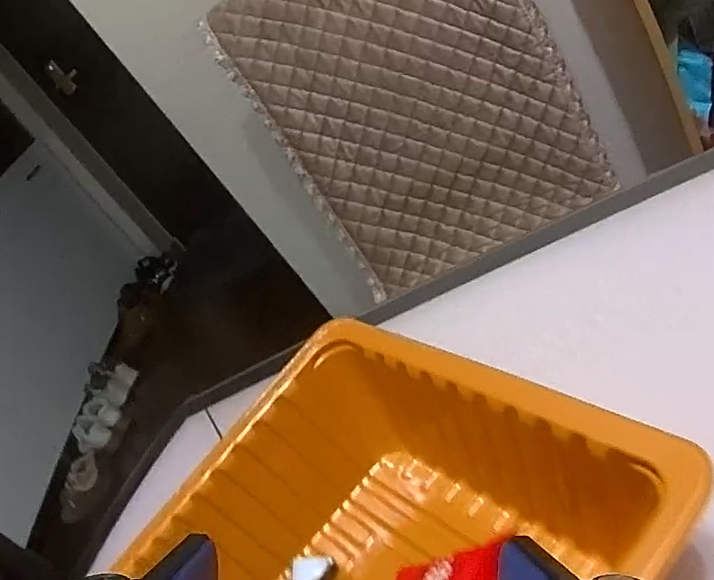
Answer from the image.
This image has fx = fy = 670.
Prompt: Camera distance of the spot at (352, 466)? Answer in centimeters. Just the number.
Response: 33.8

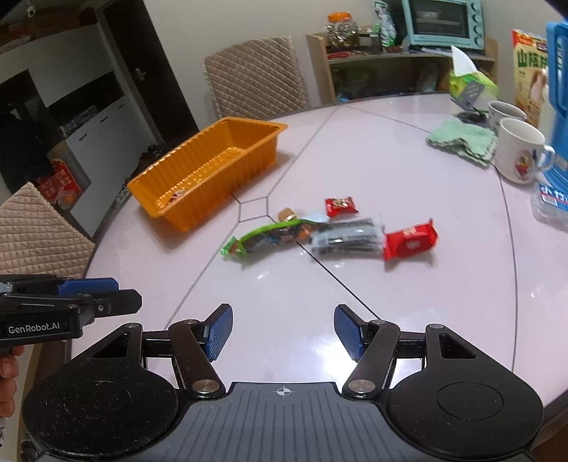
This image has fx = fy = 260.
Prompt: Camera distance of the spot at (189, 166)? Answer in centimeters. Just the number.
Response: 53.4

